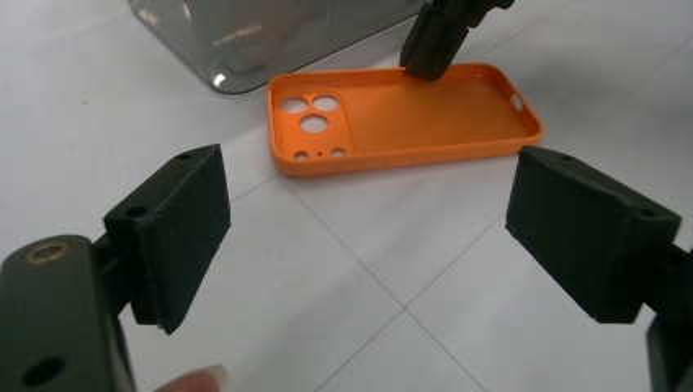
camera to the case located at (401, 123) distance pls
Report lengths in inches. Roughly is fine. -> 8 inches.
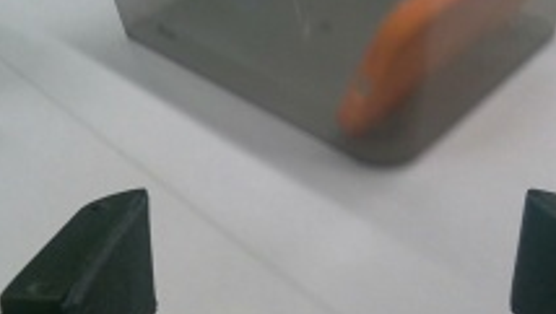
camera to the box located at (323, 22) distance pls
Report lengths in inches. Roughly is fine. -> 9 inches.
